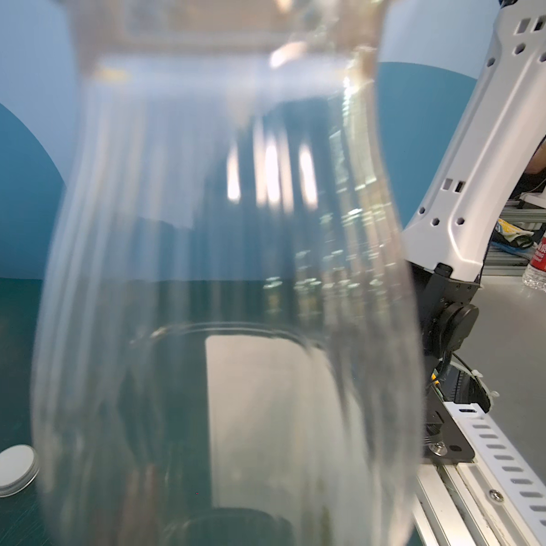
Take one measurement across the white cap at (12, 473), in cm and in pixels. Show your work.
True size ≈ 3.9 cm
Opposite edges: (1, 451), (21, 490)
Size in the image = √((21 - 1)² + (490 - 451)²) = 44 px
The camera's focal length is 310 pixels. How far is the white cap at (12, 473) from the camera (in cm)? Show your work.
Depth = focal length × true size / size in the image = 310 × 3.9 / 44 = 27.5 cm
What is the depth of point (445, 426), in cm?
30.7
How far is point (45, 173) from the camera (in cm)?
52.8
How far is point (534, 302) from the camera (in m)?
0.537
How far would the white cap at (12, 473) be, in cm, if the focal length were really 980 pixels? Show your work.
Depth = focal length × true size / size in the image = 980 × 3.9 / 44 = 86.9 cm
